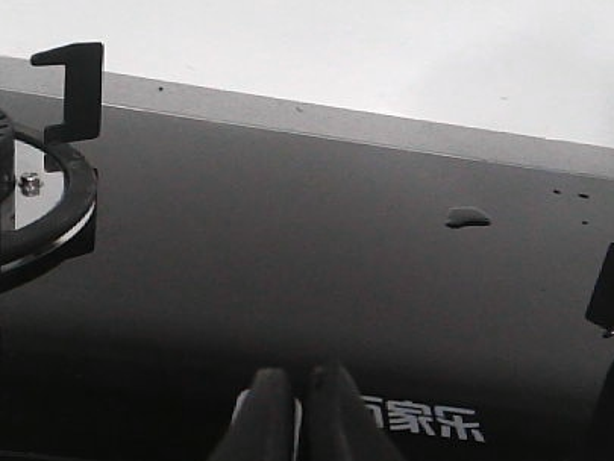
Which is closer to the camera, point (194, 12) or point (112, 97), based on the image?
point (112, 97)

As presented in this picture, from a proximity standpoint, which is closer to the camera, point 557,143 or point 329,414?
point 329,414

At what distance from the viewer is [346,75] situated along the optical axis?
0.555 m

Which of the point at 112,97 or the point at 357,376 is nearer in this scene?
the point at 357,376

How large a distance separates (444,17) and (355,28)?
0.213 ft

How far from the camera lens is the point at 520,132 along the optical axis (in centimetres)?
57.8

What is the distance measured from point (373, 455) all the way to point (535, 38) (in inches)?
20.63

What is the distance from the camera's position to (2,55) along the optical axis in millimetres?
538

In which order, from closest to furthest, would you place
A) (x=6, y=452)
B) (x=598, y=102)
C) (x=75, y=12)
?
1. (x=6, y=452)
2. (x=75, y=12)
3. (x=598, y=102)

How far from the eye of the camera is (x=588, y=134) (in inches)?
22.86

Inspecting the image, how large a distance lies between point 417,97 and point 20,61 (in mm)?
290

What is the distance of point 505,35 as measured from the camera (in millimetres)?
545

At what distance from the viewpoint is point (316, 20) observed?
1.760 ft

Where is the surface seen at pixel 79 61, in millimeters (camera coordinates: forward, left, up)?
(357, 109, 81)

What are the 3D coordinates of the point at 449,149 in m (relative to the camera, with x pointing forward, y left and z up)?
(0.511, -0.098, 0.056)

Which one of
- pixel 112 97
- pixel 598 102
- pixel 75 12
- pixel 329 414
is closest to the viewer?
pixel 329 414

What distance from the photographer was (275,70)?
0.552m

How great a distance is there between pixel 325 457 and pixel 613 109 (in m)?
0.555

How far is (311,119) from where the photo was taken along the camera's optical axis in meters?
0.525

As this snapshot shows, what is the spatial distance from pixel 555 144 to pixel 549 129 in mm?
16

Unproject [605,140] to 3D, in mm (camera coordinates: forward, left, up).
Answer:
(583, -232, 70)

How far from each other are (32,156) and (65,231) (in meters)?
0.072

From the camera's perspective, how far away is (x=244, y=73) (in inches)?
21.70
